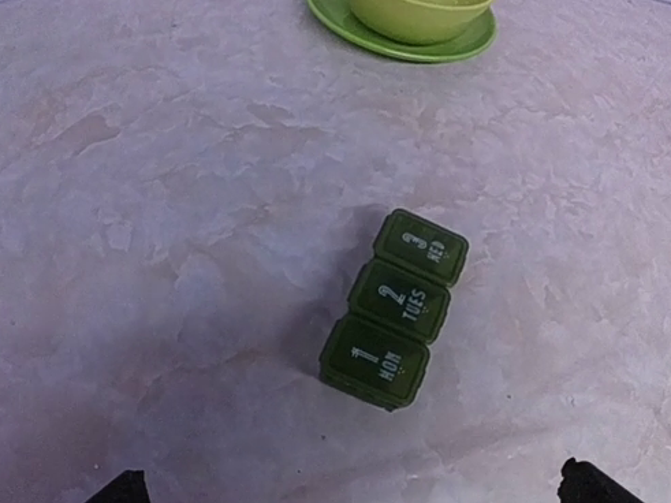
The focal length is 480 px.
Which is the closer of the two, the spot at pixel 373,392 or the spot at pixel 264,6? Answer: The spot at pixel 373,392
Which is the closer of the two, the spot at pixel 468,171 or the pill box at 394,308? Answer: The pill box at 394,308
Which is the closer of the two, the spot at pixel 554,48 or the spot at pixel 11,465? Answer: The spot at pixel 11,465
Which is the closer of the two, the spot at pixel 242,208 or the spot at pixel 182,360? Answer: The spot at pixel 182,360
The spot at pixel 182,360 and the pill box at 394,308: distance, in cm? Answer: About 9.6 cm
